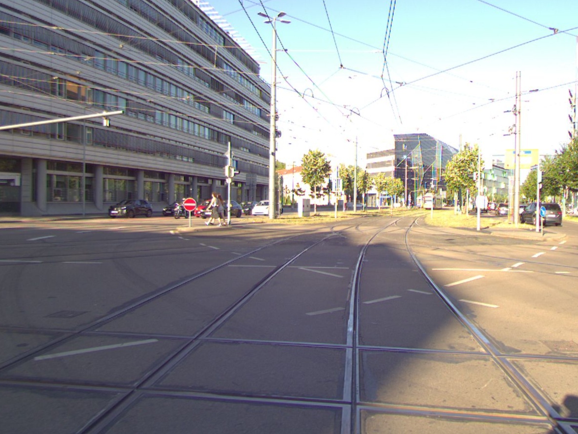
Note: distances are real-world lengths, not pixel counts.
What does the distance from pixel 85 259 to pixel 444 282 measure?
8610 mm

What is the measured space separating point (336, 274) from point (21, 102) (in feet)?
113

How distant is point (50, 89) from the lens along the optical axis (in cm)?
3876

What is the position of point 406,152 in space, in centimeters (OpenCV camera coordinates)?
(1119, -588, 4519)

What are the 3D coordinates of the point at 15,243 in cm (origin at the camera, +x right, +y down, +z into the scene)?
(-896, 81, 1697)

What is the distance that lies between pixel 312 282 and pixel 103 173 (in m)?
41.0

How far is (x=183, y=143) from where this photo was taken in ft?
188

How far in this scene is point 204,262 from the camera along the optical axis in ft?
39.4

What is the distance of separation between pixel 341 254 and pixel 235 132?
205 feet

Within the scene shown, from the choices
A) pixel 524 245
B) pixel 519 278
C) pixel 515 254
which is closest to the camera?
pixel 519 278

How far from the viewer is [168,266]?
11.2 m

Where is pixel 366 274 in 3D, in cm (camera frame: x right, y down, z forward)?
(160, 112, 989)

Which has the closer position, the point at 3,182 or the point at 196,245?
the point at 196,245

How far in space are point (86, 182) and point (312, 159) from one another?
20.0 meters

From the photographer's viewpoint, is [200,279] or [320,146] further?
[320,146]

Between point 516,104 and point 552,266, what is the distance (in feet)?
75.9

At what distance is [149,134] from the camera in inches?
1997

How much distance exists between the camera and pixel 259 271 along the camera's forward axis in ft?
34.1

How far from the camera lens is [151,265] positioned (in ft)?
37.2

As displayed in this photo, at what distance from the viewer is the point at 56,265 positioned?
11.3 m

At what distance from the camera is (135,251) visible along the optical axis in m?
14.0

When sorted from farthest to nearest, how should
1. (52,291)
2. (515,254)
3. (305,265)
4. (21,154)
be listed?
1. (21,154)
2. (515,254)
3. (305,265)
4. (52,291)

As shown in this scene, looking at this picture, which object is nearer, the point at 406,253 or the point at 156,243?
the point at 406,253
